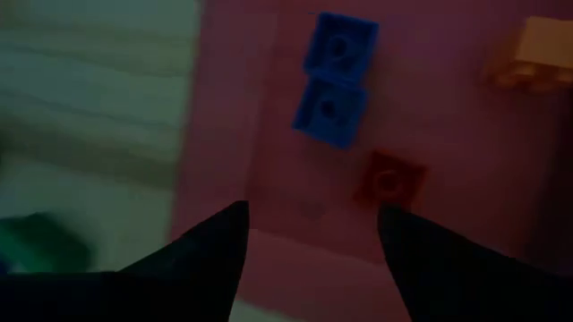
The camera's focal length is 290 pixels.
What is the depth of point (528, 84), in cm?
14.5
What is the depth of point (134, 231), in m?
0.224
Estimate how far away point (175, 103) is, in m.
0.210
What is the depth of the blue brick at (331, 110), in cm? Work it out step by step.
Actual span: about 3.3 cm
Opposite edges: (302, 100), (359, 121)
Span in the image = sqrt((359 - 302)^2 + (121 - 100)^2) = 61 px
Depth = focal length * actual span / span in the image = 290 * 3.3 / 61 = 15.7 cm
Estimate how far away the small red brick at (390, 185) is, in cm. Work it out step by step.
Actual span: about 2.9 cm
Opposite edges: (361, 175), (415, 194)
Span in the image = sqrt((415 - 361)^2 + (194 - 175)^2) = 57 px
Depth = focal length * actual span / span in the image = 290 * 2.9 / 57 = 14.8 cm
